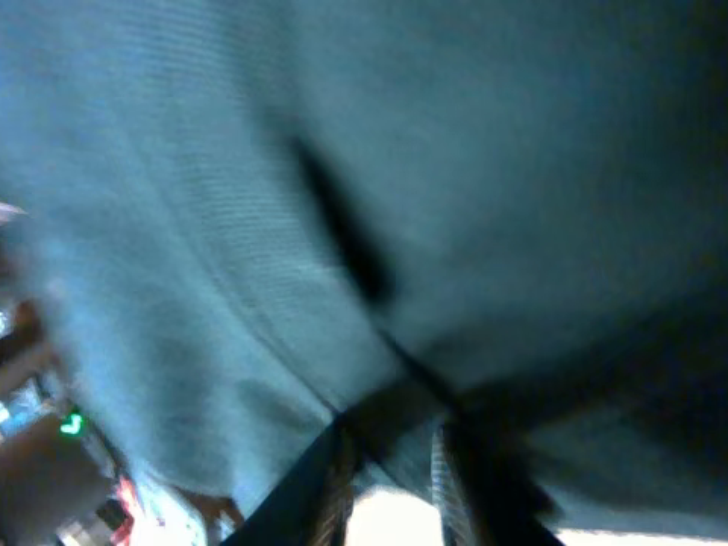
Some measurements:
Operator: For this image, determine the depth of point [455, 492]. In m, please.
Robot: 0.077 m
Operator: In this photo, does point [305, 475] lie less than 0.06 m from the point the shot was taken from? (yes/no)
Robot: no
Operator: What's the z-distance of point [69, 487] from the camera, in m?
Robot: 0.278 m
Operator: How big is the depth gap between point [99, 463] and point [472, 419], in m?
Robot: 0.192 m
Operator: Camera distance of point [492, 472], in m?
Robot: 0.071 m
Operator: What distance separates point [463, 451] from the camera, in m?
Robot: 0.078 m
